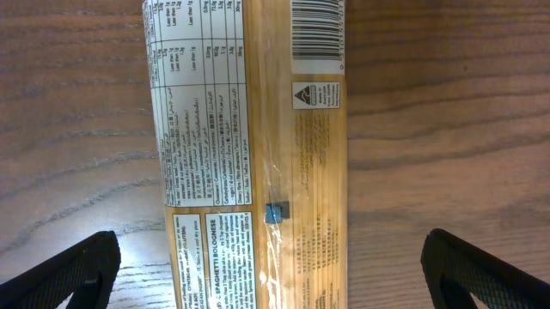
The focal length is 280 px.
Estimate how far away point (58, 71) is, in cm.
12.9
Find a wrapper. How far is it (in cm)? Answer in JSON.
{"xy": [245, 56], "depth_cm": 10.5}
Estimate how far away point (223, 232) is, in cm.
11.4
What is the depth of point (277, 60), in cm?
10.7
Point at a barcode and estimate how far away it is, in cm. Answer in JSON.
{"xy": [318, 14], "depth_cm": 10.9}
